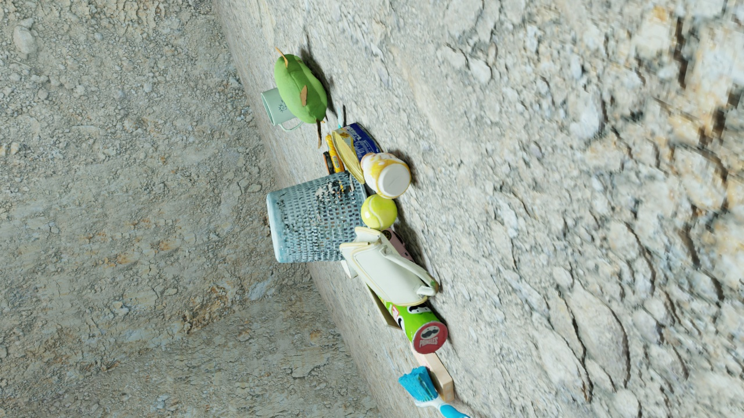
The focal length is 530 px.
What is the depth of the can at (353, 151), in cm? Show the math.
Edges: (334, 129), (364, 183)
Real size ≈ 11.1 cm
Size in pixels = √((364 - 334)² + (183 - 129)²) = 62 px
Depth = focal length × real size / size in pixels = 530 × 11.1 / 62 = 94.9 cm
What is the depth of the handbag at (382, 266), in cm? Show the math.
Edges: (355, 228), (434, 296)
Real size ≈ 18.6 cm
Size in pixels = √((434 - 355)² + (296 - 228)²) = 104 px
Depth = focal length × real size / size in pixels = 530 × 18.6 / 104 = 94.8 cm
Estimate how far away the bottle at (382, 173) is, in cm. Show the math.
Edges: (363, 175), (411, 175)
Real size ≈ 7.5 cm
Size in pixels = 411 - 363 = 48 px
Depth = focal length × real size / size in pixels = 530 × 7.5 / 48 = 82.8 cm
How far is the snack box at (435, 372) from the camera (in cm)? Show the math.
Edges: (411, 344), (449, 402)
Real size ≈ 15.3 cm
Size in pixels = √((449 - 411)² + (402 - 344)²) = 69 px
Depth = focal length × real size / size in pixels = 530 × 15.3 / 69 = 117.5 cm
